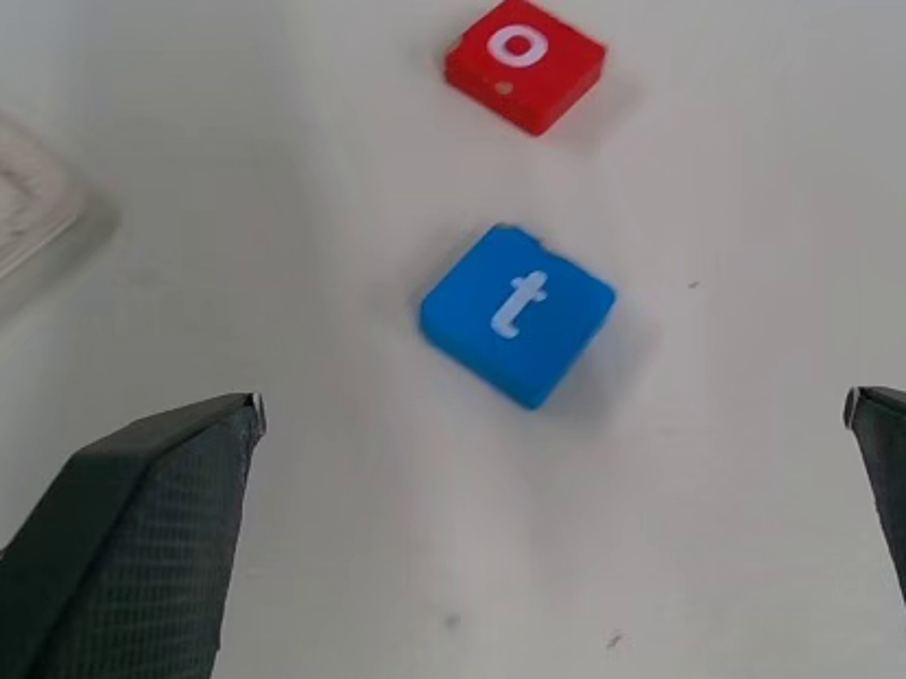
To pick up the blue block at column 518, row 311, how wide is it across (m)? No need to be exact.
0.03 m

What's the grasp width for the red block at column 522, row 64 (m)? No need to be exact.
0.03 m

Depth reading at the red block at column 522, row 64 (m)? No need to be exact.
0.21 m

